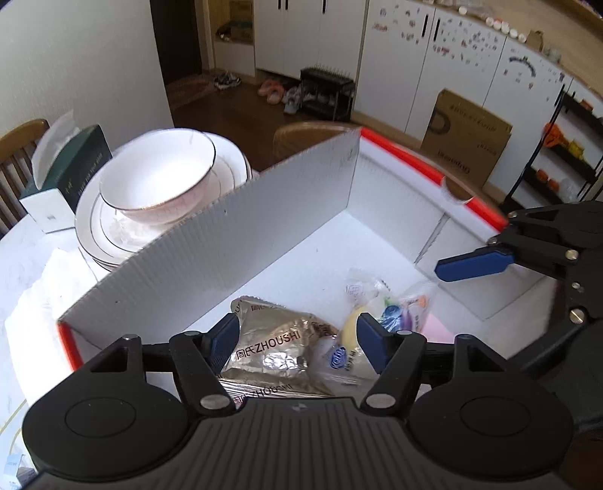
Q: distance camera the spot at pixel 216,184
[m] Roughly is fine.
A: 0.29
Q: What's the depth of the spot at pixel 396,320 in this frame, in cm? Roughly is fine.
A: 20
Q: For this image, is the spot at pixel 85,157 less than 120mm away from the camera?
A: no
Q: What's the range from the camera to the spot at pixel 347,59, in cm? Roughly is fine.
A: 153
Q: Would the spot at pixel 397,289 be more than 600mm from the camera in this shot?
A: no
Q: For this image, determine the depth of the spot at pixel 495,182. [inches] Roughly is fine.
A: 55
